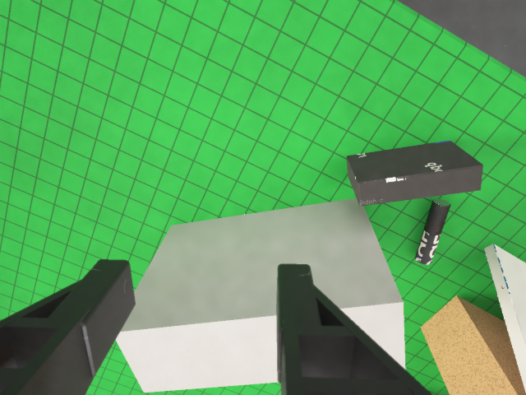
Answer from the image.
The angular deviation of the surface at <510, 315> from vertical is 0°.
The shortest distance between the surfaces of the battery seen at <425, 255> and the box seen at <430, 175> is 2 cm.
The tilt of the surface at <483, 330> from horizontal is 90°.
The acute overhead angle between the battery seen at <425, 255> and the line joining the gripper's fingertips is 87°.
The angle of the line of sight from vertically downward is 27°.
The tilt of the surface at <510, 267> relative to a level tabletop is 71°.
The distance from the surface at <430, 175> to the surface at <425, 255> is 8 cm.
